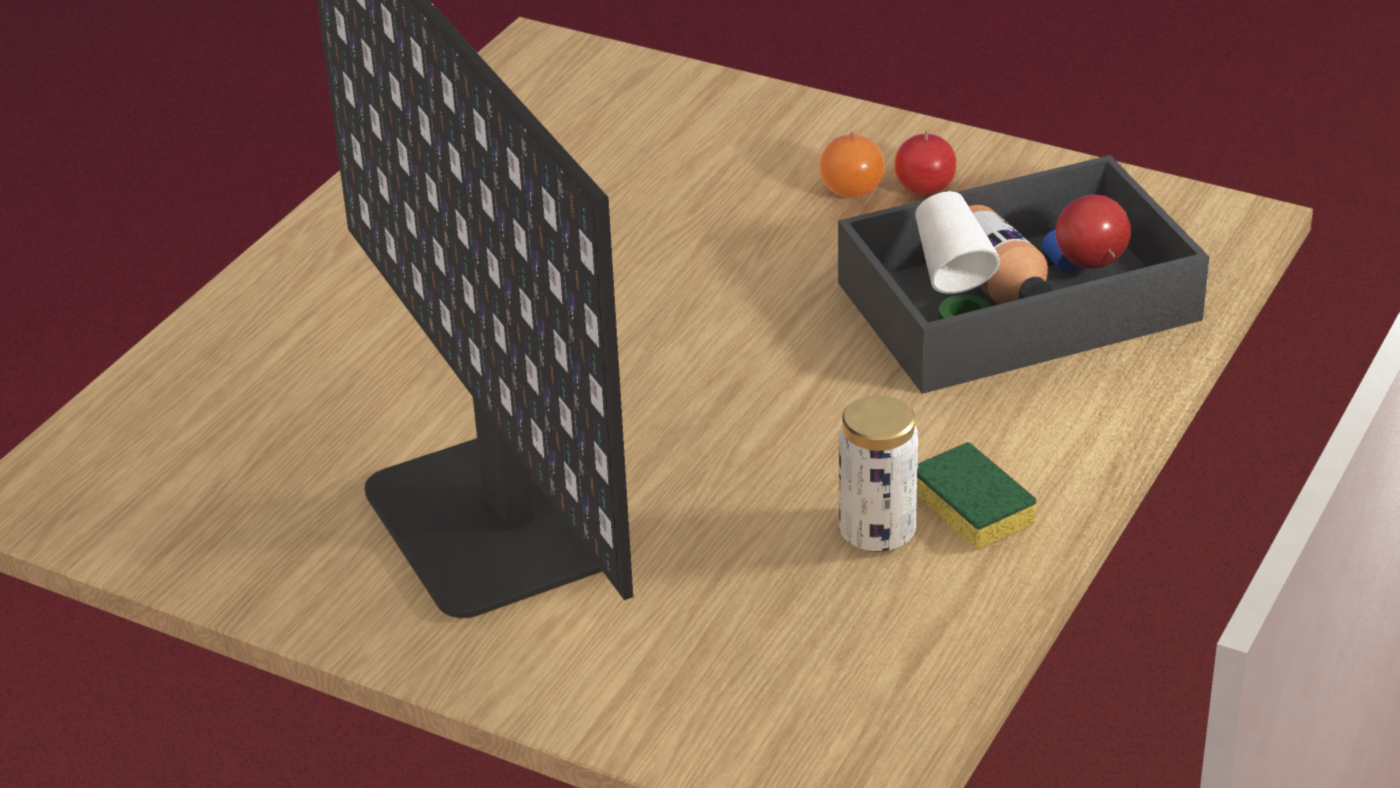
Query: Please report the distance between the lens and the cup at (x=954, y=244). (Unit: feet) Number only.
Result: 8.2
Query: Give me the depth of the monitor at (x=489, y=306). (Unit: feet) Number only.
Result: 7.0
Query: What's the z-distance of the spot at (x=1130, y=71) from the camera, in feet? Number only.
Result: 14.3
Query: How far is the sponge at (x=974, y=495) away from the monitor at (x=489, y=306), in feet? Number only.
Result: 1.6
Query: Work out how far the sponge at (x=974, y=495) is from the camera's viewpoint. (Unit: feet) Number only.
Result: 7.6
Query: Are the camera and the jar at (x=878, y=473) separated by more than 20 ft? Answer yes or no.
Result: no
